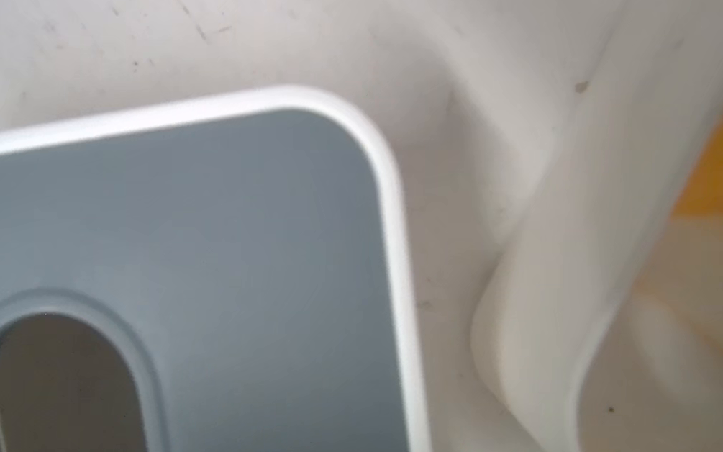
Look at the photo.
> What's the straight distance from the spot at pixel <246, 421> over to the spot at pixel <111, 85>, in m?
0.100 m
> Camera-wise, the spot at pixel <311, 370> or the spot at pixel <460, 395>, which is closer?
the spot at pixel <311, 370>
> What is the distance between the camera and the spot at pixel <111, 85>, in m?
0.128 m
